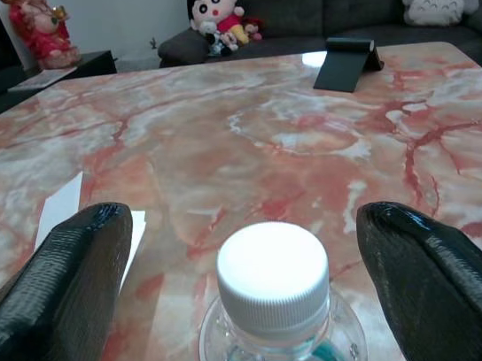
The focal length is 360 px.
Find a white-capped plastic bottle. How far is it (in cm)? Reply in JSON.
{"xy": [281, 338], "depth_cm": 9.1}
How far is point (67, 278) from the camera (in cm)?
6.2
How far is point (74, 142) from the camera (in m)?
0.539
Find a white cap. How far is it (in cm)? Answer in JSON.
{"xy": [273, 279], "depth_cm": 8.6}
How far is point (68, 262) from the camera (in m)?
0.065
